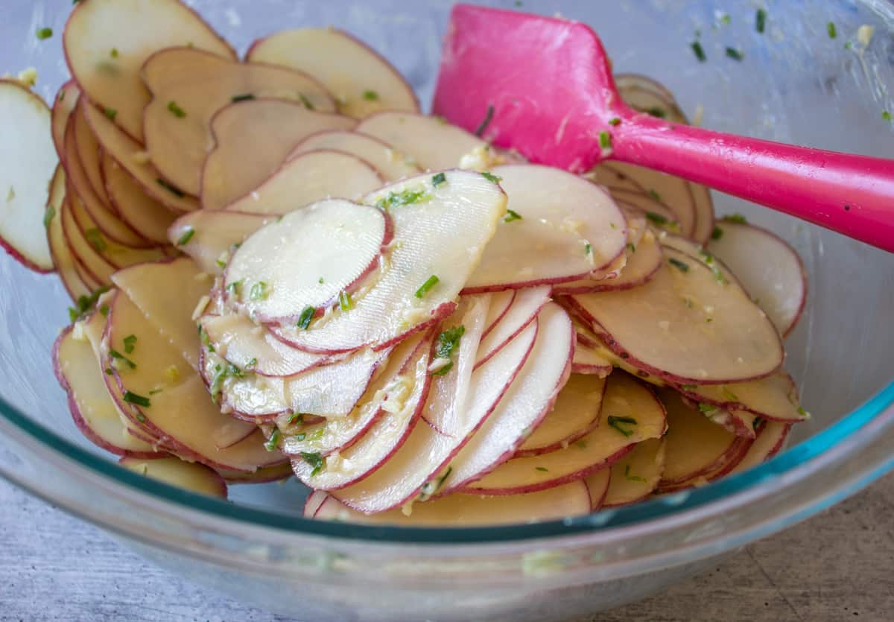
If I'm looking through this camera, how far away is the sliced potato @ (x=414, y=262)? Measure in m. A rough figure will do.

About 0.32 metres from the camera.

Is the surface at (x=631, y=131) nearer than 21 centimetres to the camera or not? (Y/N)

N.

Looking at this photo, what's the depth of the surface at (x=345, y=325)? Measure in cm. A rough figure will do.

Depth: 32 centimetres.

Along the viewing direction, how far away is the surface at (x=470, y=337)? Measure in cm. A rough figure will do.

About 32 centimetres.

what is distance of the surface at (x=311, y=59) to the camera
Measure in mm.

453 millimetres, roughly.

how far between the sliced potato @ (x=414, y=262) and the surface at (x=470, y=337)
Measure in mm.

That's roughly 25 millimetres.

